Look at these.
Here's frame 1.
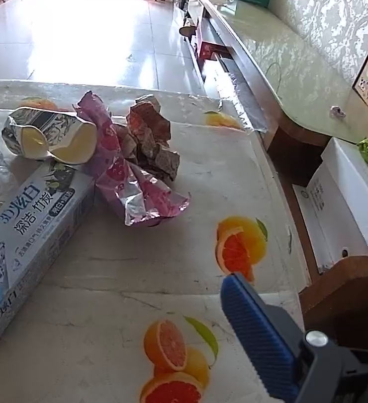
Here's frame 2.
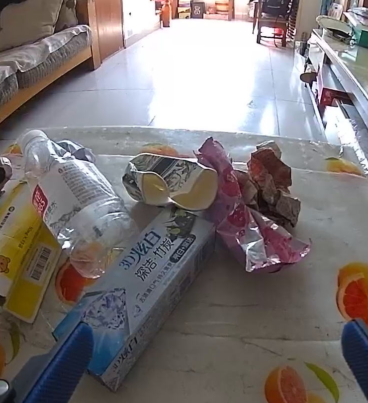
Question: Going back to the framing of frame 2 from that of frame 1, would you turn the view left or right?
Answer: left

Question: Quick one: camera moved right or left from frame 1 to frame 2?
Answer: left

